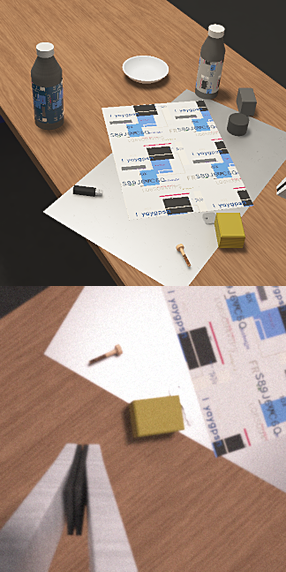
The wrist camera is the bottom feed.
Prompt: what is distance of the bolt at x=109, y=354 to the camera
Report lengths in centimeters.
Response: around 29.7 centimeters

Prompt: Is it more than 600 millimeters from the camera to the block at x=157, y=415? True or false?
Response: false

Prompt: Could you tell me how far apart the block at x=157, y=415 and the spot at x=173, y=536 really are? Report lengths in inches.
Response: around 5.2 inches

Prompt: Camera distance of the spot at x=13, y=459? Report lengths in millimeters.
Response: around 276 millimeters

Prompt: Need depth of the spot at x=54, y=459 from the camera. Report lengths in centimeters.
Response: around 28.5 centimeters

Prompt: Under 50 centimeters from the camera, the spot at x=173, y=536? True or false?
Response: true

